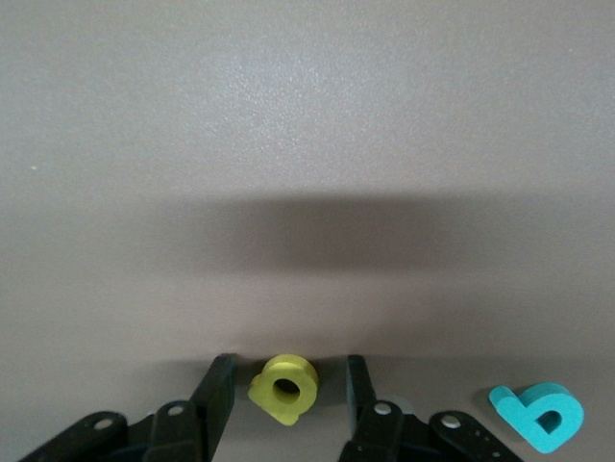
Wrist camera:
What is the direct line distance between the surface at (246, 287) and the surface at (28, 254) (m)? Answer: 0.091 m
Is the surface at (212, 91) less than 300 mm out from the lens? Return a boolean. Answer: True
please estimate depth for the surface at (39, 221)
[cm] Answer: 14.8 cm
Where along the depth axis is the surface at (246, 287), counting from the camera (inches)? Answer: 5.9 in
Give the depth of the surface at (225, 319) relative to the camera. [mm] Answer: 152 mm
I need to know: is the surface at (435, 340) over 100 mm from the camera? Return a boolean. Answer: True
